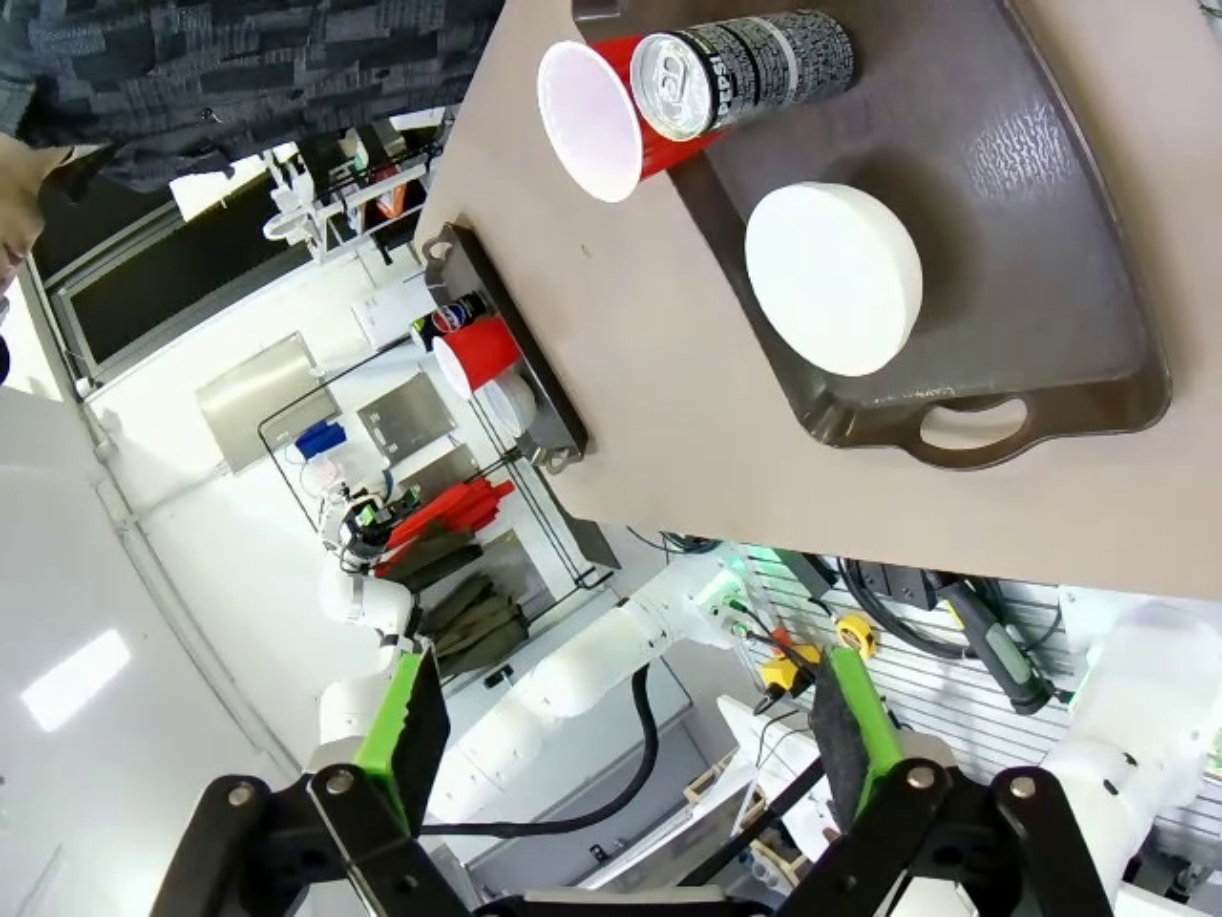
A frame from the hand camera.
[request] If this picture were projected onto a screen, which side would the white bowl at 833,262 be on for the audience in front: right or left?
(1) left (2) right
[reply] (2) right
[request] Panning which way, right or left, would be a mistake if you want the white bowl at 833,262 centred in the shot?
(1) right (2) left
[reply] (2) left
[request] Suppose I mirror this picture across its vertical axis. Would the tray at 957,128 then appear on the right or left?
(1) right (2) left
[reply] (2) left
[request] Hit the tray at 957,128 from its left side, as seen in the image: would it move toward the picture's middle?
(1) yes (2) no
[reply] (2) no
